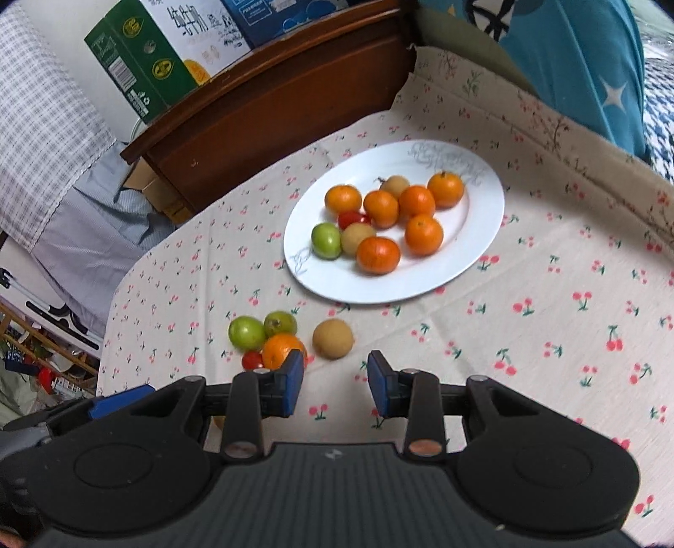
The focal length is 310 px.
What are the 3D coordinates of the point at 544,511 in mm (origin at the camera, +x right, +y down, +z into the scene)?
(35, 38, 33)

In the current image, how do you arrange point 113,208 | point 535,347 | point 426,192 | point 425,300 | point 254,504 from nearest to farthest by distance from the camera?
point 254,504, point 535,347, point 425,300, point 426,192, point 113,208

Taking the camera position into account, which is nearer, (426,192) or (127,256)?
(426,192)

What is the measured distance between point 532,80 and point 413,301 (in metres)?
0.20

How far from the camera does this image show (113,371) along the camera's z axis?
330mm

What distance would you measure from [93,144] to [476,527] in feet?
2.72

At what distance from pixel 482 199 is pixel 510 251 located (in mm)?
56

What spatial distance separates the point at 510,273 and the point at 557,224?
0.06 meters

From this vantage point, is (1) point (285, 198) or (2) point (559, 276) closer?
(2) point (559, 276)

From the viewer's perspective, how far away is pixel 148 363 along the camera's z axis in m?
0.31

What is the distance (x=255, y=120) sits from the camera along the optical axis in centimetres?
40.4

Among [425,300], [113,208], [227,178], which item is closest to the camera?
[425,300]

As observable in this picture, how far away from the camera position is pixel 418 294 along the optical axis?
0.677 ft

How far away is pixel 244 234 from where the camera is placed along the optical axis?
1.193ft

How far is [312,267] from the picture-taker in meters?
0.26

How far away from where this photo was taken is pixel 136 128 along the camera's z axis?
707 mm

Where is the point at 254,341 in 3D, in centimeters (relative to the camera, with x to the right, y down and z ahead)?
(-6.2, 4.6, 23.8)

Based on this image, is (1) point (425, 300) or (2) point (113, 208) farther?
(2) point (113, 208)

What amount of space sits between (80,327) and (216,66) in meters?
0.82

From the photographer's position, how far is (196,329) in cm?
30.2

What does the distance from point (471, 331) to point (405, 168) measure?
19.0 centimetres

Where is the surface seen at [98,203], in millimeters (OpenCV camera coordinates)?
(-513, -173, 527)

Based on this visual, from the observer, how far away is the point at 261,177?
42.7 cm
